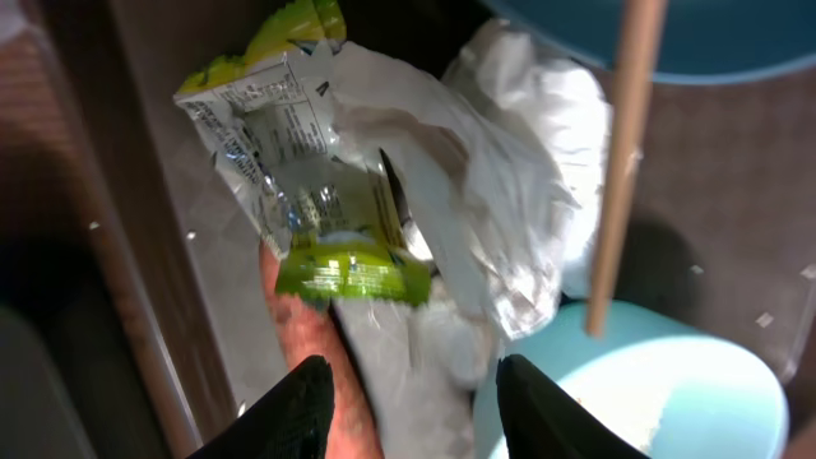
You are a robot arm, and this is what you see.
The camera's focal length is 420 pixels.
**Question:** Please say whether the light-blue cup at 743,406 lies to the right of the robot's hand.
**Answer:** Yes.

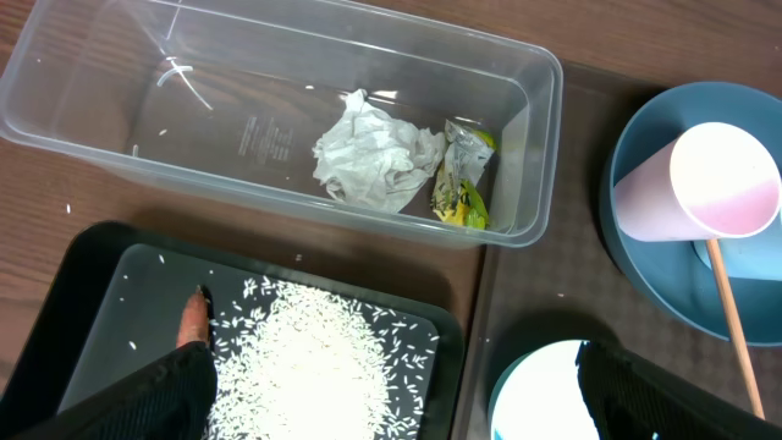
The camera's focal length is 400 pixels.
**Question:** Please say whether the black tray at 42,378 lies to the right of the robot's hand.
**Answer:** No.

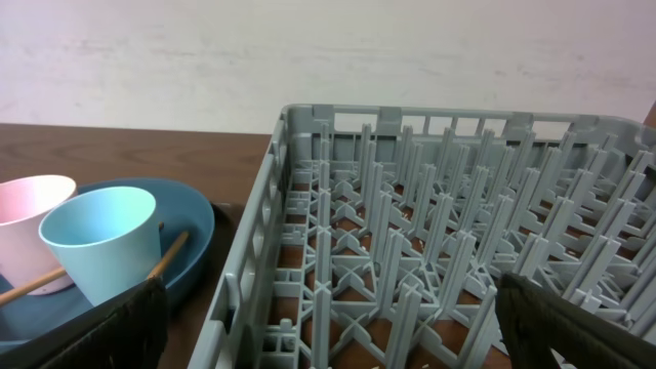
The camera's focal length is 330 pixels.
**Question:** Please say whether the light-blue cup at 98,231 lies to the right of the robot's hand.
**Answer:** No.

